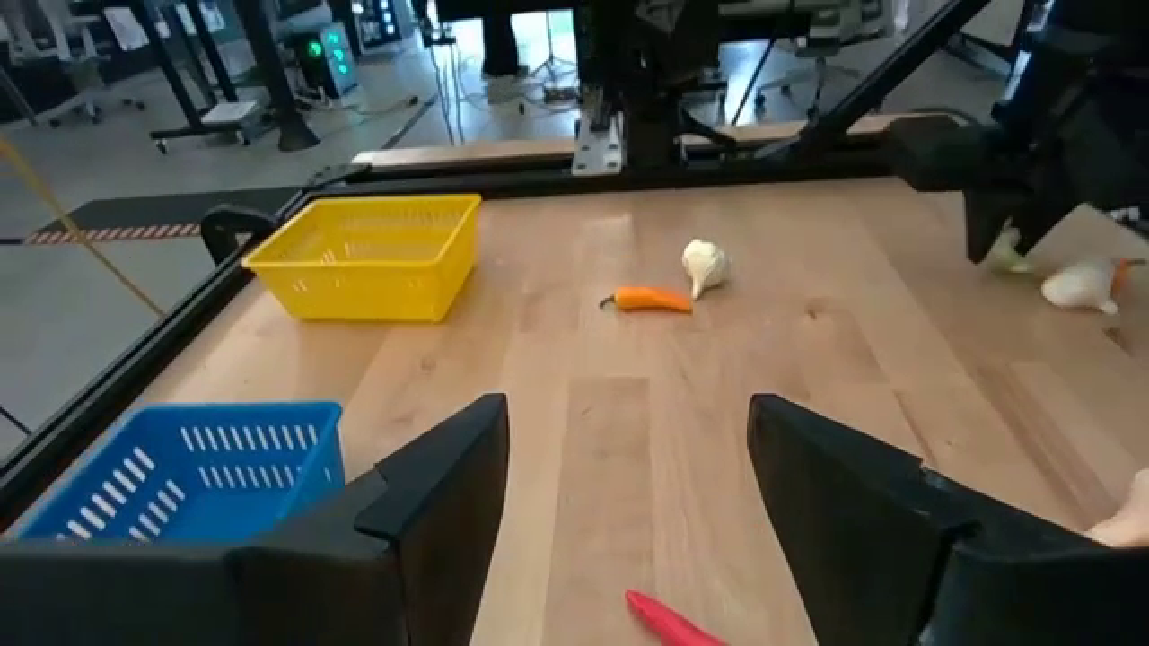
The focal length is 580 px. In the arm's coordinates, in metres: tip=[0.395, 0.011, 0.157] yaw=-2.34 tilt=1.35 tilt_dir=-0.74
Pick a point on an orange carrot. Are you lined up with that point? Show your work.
Orange carrot: pixel (645, 302)
Going straight down, the gripper lands: below the picture
Error right in the picture ≈ 0.022 m
Error up in the picture ≈ 0.280 m
Picture right, in the arm's axes = (cos(yaw), sin(yaw)) = (cos(-2.34), sin(-2.34)) = (-0.696, -0.718)
Picture up, in the arm's axes = (-sin(yaw), cos(yaw)) = (0.718, -0.696)
Move = error right × picture right + error up × picture up = 0.022 × (-0.696, -0.718) + 0.280 × (0.718, -0.696) = (0.186, -0.211) m
Goal = tip + move = (0.395, 0.011) + (0.186, -0.211) = (0.581, -0.200) m
Distance to move = √(0.186² + (-0.211)²) = 0.281 m
Lined up (within 0.02 m)? 0.281 ≥ 0.02, so no
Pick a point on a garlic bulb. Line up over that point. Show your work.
Garlic bulb: pixel (704, 264)
Going straight down, the gripper lands: below the picture
Error right in the picture ≈ 0.066 m
Error up in the picture ≈ 0.297 m
Picture right, in the arm's axes = (cos(yaw), sin(yaw)) = (cos(-2.34), sin(-2.34)) = (-0.696, -0.718)
Picture up, in the arm's axes = (-sin(yaw), cos(yaw)) = (0.718, -0.696)
Move = error right × picture right + error up × picture up = 0.066 × (-0.696, -0.718) + 0.297 × (0.718, -0.696) = (0.167, -0.254) m
Goal = tip + move = (0.395, 0.011) + (0.167, -0.254) = (0.562, -0.243) m
Distance to move = √(0.167² + (-0.254)²) = 0.304 m
Already lined up (within 0.02 m)? 0.304 ≥ 0.02, so no
